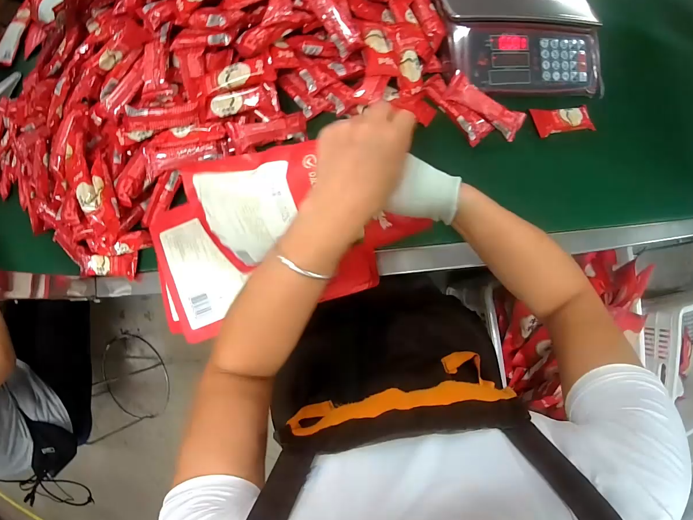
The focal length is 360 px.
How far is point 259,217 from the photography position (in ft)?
1.274

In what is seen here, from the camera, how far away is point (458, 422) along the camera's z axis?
0.850ft

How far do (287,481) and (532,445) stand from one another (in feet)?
0.611

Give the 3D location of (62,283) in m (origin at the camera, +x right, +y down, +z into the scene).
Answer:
(-0.554, 0.051, 0.526)

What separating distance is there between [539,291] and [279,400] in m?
0.439

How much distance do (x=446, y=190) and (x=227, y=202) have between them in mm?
245

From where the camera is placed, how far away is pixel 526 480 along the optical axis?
0.183 meters

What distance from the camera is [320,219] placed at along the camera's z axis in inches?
11.65

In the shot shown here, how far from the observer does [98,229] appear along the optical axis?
1.534ft

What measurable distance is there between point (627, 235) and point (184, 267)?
2.575 feet

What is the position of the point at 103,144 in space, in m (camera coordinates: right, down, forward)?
(-0.419, -0.193, 0.480)

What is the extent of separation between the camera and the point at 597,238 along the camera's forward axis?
1.701 ft

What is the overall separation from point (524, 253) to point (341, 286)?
0.801ft

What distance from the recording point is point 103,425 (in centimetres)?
112.5

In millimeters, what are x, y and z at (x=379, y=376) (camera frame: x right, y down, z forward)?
(47, 169, 494)

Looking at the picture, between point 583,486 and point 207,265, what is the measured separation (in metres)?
0.541

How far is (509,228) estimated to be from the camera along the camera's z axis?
35.1 centimetres

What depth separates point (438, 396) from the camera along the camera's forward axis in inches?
11.72
